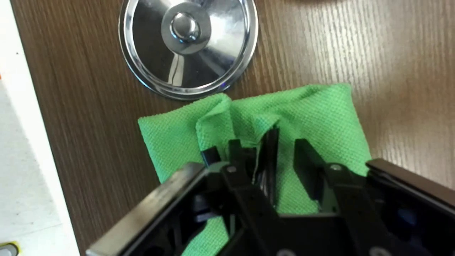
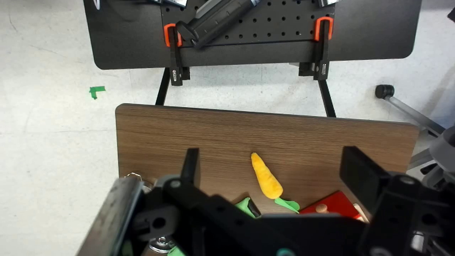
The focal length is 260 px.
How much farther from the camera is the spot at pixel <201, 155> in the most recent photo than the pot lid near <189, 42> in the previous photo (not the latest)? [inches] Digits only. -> 15
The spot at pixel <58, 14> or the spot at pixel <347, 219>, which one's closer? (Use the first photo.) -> spot at pixel <347, 219>
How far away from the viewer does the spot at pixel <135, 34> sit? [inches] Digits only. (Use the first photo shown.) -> 8
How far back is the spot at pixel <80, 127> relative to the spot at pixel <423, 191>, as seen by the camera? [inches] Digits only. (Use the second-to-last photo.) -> 4
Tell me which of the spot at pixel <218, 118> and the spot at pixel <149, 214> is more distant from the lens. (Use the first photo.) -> spot at pixel <218, 118>
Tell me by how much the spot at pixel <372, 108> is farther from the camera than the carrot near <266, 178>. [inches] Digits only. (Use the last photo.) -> 28
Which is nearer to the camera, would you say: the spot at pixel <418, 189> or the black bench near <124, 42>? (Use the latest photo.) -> spot at pixel <418, 189>
